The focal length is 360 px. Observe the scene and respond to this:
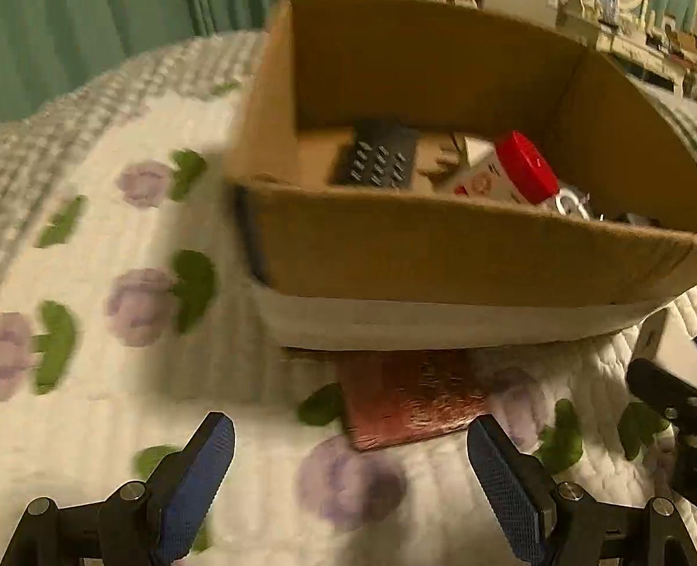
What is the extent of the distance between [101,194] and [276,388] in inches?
7.07

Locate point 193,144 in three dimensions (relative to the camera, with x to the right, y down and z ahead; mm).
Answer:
(-118, -109, 245)

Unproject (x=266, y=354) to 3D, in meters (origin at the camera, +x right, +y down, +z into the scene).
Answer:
(-0.041, 0.035, 0.171)

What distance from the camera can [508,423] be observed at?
0.503 ft

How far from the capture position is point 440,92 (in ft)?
0.765

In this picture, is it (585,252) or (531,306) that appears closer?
(585,252)

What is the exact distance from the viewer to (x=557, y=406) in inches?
6.23

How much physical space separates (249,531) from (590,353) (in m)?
0.207

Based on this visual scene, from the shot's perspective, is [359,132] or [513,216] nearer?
[513,216]

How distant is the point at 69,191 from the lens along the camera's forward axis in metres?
0.193

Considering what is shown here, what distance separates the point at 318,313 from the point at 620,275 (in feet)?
0.364

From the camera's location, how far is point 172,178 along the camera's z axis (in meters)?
0.223

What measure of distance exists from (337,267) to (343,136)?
7.33 inches

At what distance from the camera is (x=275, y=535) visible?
0.383ft

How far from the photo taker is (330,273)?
0.096 m

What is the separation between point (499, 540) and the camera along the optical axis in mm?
115

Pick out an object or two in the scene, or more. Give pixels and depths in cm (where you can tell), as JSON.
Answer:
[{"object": "open cardboard box", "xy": [422, 257], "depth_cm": 9.2}, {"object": "cluttered dresser", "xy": [642, 40]}, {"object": "red-capped bottle", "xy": [516, 169], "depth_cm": 14.1}, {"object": "bed", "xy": [89, 332], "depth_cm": 14.9}]

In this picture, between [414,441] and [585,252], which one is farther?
[414,441]
